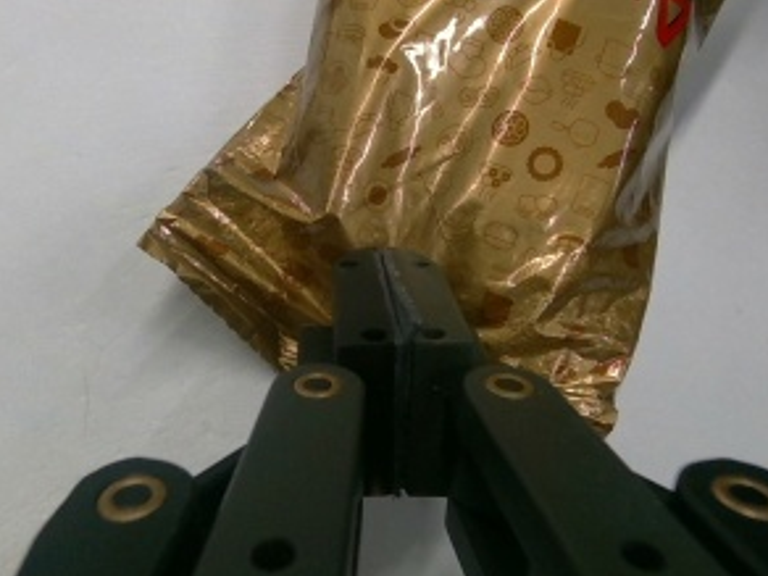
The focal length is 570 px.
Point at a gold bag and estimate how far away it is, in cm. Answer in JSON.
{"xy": [458, 143], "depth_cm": 9.8}
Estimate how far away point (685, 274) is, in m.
0.125
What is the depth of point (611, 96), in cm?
9.5
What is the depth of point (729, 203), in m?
0.134
